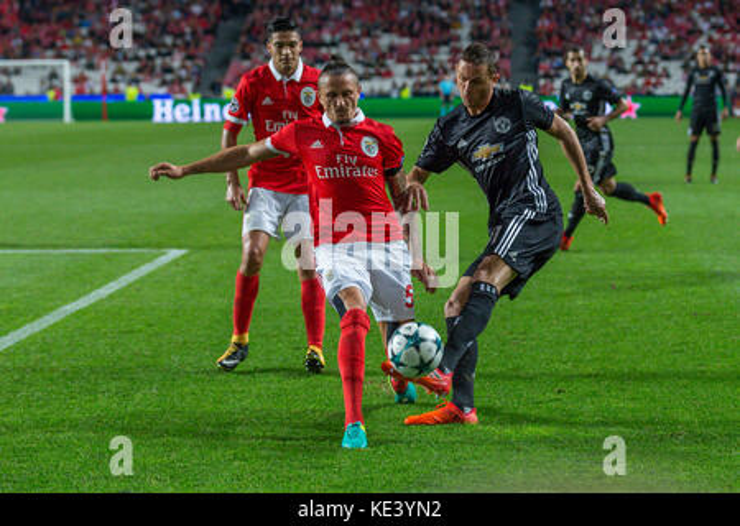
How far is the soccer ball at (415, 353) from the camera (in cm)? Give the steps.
Opposite edges: (415, 321), (415, 378)
Actual span ≈ 26.6 cm
Span in the image = 378 - 321 = 57 px
Focal length ≈ 2080 px
Depth = focal length × actual span / span in the image = 2080 × 26.6 / 57 = 970.7 cm
